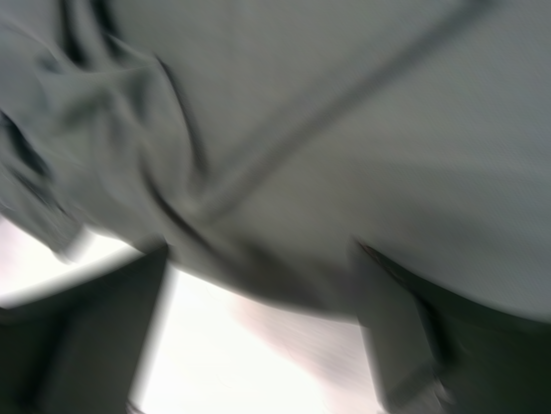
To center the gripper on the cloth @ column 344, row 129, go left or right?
right
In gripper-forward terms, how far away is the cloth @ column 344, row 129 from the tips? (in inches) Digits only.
2.6
